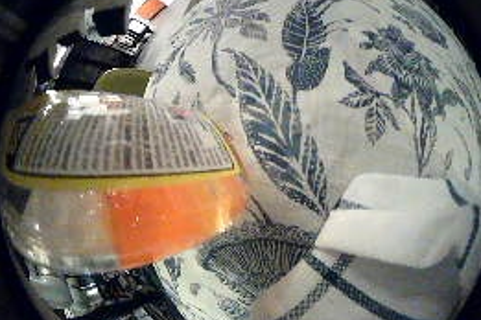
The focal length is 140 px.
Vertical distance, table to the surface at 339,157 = 0.0 cm
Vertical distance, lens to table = 7.3 cm
